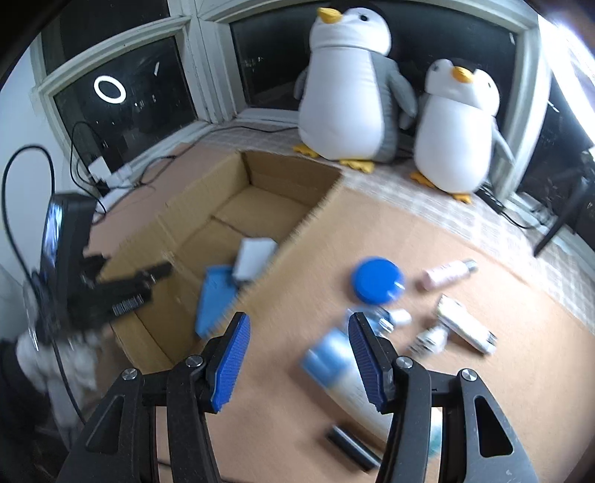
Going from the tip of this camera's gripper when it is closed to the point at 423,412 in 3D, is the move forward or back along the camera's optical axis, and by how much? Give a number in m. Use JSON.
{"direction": "back", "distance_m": 0.081}

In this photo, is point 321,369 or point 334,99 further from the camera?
point 334,99

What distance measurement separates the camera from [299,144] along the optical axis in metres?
0.416

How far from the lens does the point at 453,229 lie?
25.2 cm

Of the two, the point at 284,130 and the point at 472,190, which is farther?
the point at 284,130

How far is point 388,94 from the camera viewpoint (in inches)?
9.98

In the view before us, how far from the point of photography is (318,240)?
0.742 ft

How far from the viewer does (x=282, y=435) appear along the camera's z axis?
0.145m

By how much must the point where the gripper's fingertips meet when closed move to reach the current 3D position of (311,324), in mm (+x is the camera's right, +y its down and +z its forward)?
(11, 24, 73)

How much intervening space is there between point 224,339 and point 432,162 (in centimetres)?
32.9

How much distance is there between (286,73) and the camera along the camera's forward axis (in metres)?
0.414

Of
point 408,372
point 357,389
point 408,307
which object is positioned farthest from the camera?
point 408,307

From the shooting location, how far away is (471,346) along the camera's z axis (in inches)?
6.43

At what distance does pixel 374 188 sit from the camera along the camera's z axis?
12.21 inches

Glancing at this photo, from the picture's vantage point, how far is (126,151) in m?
0.431

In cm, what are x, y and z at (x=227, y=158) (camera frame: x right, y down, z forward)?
(-9.6, -13.5, 28.1)

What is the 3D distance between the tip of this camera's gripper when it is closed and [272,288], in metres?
0.060

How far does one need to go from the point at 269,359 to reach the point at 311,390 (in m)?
0.046

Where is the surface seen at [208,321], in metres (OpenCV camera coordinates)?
(-0.083, 0.058, 0.194)

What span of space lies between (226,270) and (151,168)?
43.3cm

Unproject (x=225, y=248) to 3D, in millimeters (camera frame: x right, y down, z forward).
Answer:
(-85, -11, 260)

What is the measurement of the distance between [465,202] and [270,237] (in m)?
0.297

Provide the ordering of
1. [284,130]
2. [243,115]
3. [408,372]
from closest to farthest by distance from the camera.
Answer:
1. [408,372]
2. [284,130]
3. [243,115]

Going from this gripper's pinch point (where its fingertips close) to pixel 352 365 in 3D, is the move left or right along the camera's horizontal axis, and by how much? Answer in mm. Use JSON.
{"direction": "right", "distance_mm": 38}

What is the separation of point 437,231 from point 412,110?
0.573ft

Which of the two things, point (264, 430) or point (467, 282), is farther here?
point (467, 282)

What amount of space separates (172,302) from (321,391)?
17.8 cm
